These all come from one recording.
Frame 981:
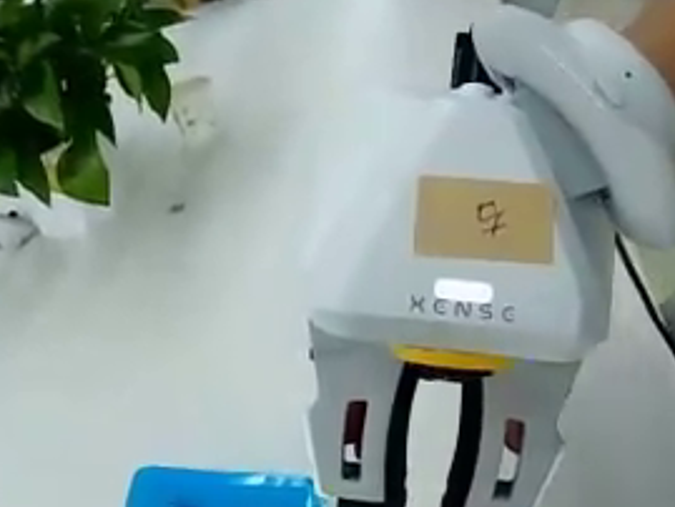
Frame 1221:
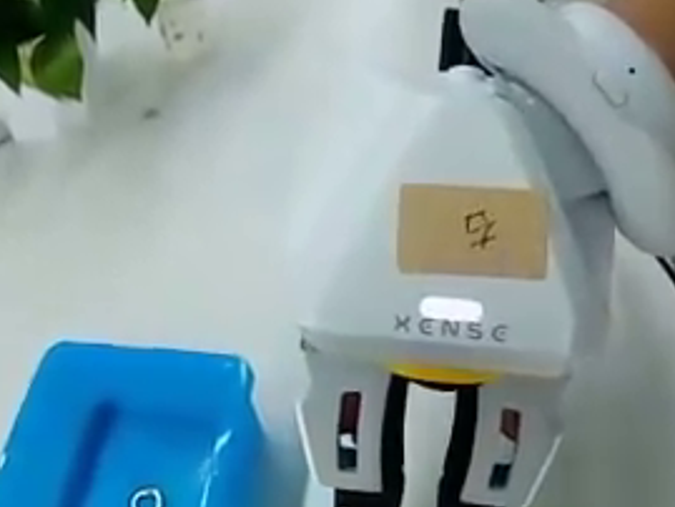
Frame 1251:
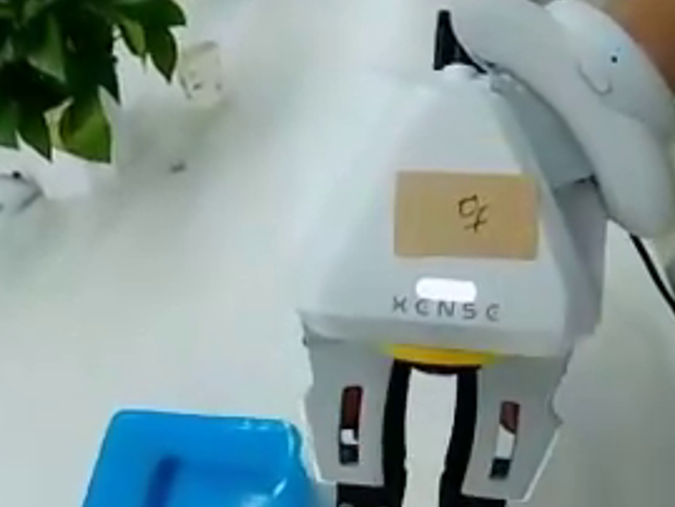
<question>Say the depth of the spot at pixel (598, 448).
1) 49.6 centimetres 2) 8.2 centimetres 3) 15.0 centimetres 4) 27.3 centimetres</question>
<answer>4)</answer>
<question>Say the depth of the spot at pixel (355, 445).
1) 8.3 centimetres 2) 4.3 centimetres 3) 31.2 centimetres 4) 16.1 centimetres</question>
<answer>4)</answer>
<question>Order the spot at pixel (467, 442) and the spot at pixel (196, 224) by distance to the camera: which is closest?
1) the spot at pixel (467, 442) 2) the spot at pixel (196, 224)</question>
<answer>1)</answer>
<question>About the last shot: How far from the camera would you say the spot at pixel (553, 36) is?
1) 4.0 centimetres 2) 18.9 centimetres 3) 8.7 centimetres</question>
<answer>3)</answer>
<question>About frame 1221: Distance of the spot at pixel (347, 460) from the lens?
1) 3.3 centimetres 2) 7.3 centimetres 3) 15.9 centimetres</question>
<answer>3)</answer>
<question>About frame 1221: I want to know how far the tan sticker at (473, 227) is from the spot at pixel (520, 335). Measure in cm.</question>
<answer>2.0 centimetres.</answer>
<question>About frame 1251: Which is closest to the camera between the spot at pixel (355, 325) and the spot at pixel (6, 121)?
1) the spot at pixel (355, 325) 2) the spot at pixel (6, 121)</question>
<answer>1)</answer>
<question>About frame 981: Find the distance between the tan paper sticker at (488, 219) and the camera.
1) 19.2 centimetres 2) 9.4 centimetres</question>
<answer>2)</answer>
